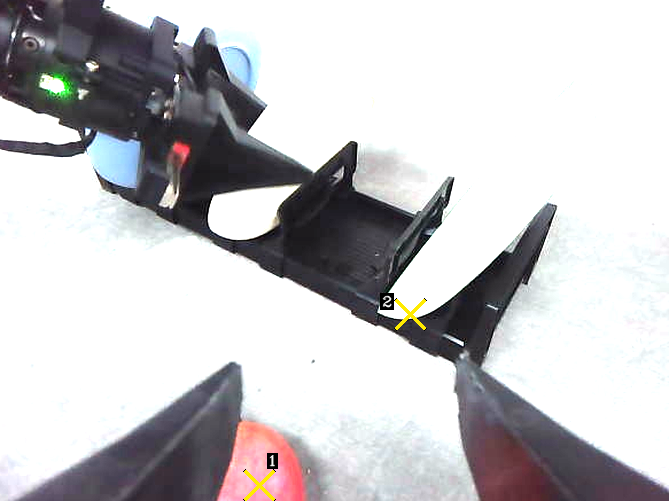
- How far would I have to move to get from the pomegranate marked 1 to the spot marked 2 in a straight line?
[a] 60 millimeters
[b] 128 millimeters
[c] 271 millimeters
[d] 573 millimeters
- b
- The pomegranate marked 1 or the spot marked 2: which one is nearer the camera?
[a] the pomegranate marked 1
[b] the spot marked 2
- a
